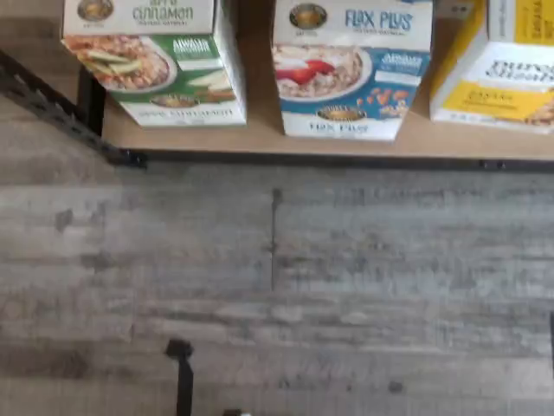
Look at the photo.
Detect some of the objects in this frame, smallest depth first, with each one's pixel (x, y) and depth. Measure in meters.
- blue oatmeal box: [349, 68]; 0.441 m
- yellow cereal box: [498, 70]; 0.449 m
- green oatmeal box: [165, 62]; 0.452 m

